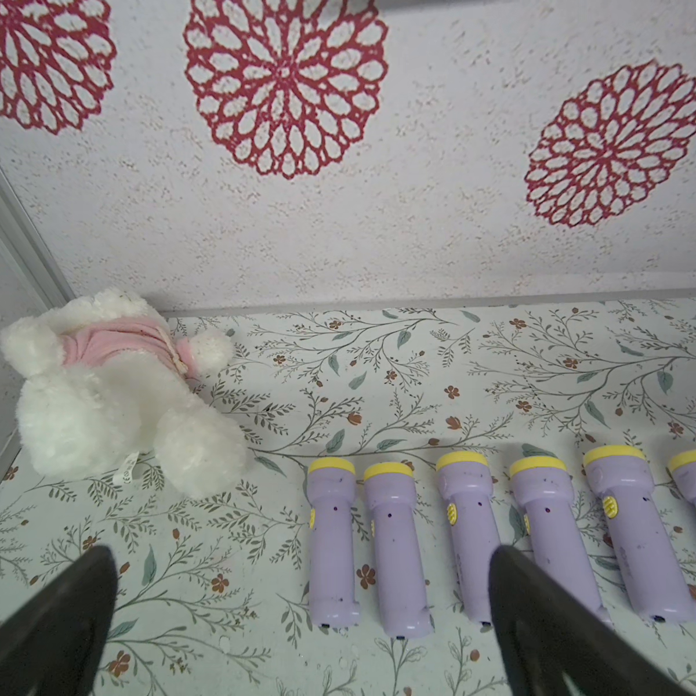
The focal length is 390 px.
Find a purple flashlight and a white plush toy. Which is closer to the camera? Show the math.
Purple flashlight: at (390, 484), depth ≈ 33.6 cm
White plush toy: at (108, 404), depth ≈ 27.9 cm
Compare the depths: 27.9 < 33.6
Closer to the camera: white plush toy
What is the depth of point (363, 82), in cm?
40.0
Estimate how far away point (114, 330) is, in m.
0.424
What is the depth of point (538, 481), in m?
0.331
